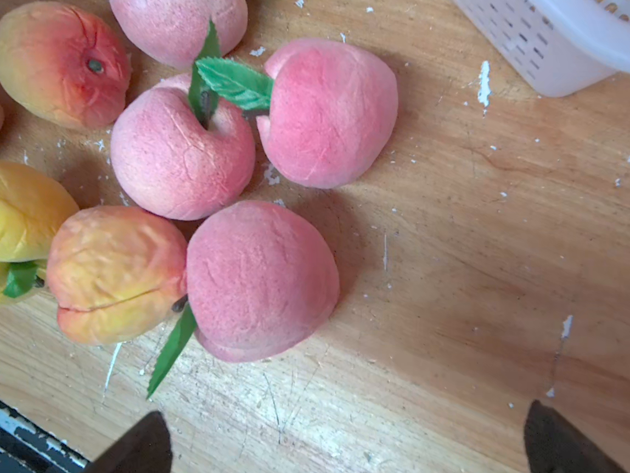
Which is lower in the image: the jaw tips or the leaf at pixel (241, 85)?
the jaw tips

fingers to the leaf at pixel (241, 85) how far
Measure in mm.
156 millimetres

